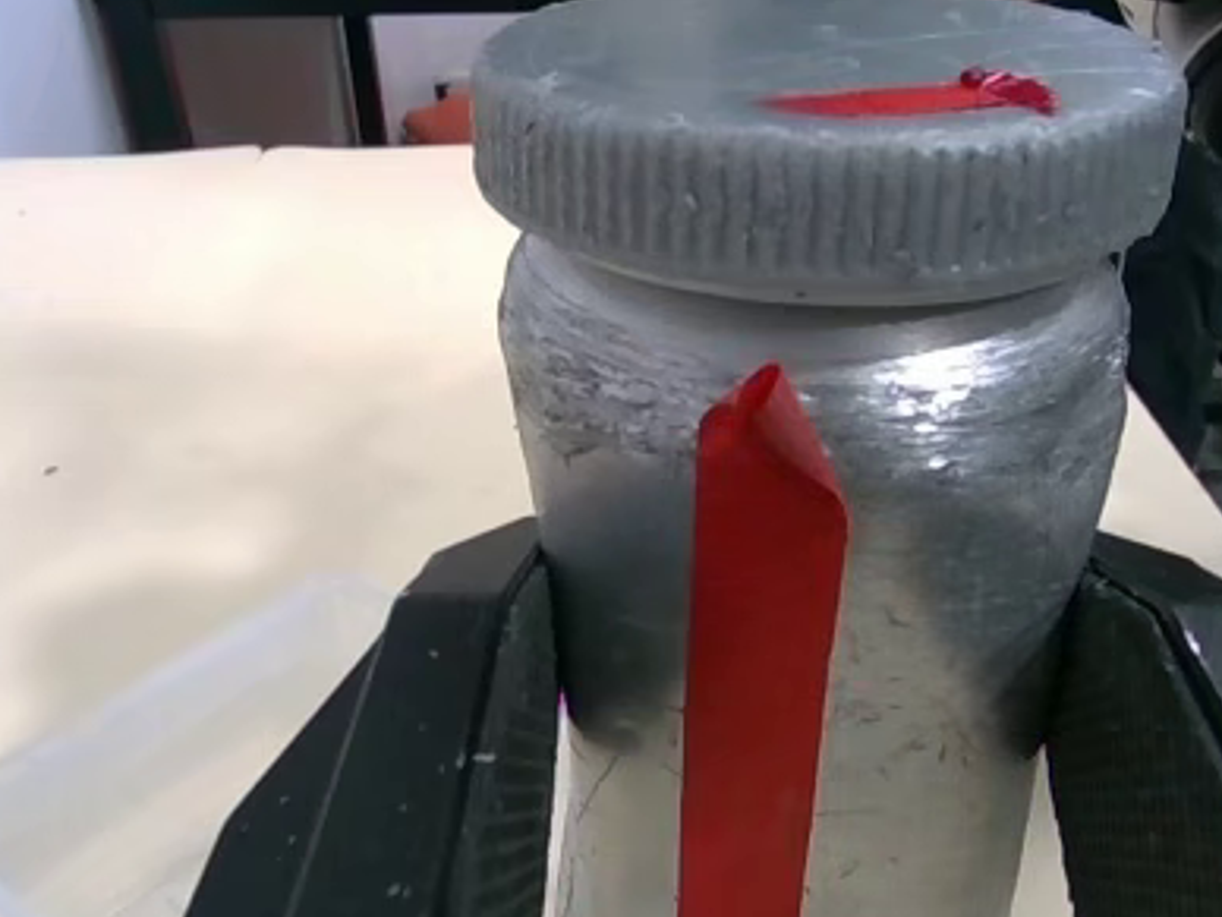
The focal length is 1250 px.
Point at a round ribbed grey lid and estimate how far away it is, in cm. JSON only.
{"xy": [634, 140], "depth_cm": 6.6}
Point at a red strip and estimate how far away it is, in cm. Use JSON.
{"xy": [766, 496], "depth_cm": 7.3}
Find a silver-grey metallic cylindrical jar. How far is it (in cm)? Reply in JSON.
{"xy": [741, 181], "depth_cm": 6.5}
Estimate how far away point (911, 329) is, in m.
0.071
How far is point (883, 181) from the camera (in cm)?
6.5
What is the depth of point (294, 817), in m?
0.066
